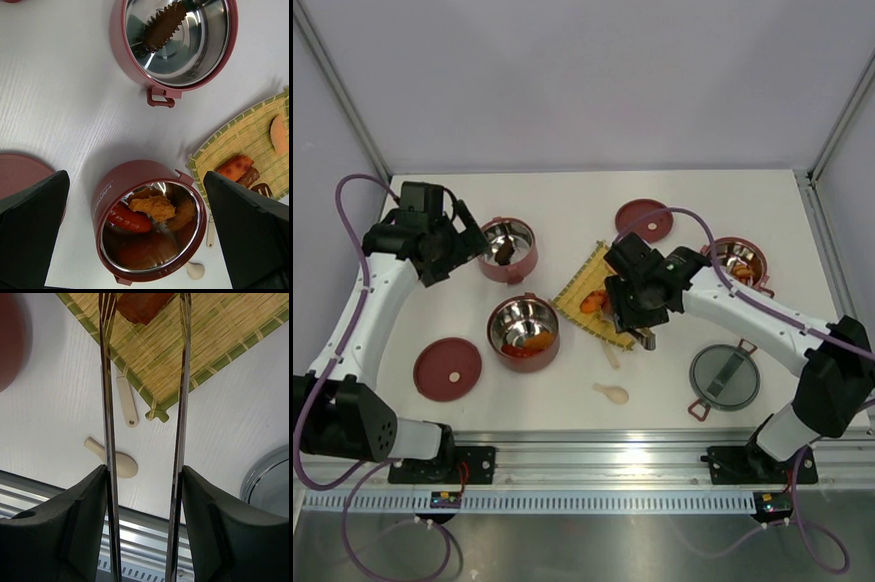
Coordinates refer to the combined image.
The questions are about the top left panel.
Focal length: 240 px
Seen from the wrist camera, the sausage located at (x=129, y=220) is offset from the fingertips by 1.6cm to the left.
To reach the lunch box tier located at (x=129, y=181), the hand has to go left.
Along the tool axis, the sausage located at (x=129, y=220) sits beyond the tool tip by 6.0cm.
